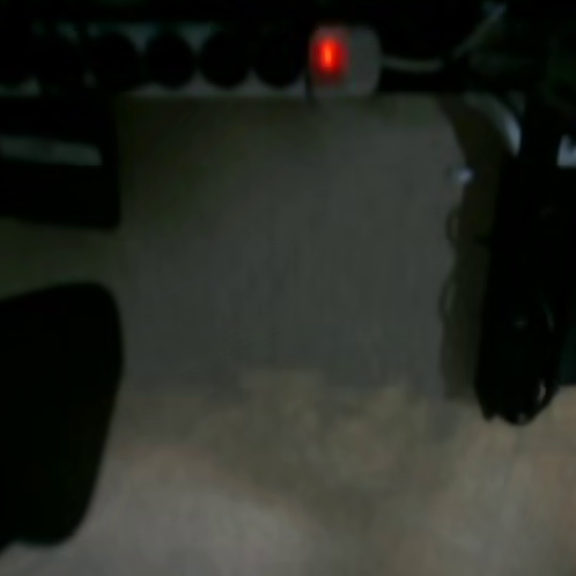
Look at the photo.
A grasp on the black adapter requires a jaw opening of about 0.079 m.
The z-distance from the camera to the red light is 0.457 m.
